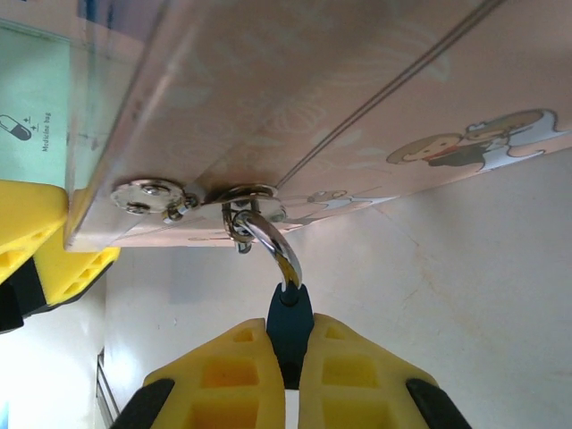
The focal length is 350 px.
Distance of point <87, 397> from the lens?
It's about 625 mm away.

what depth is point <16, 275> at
Roughly 191 mm from the viewpoint.

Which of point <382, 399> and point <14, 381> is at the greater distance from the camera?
point <14, 381>

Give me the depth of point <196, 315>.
The camera is 251 mm from point <196, 315>.

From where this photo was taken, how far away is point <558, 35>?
Maybe 36 mm.

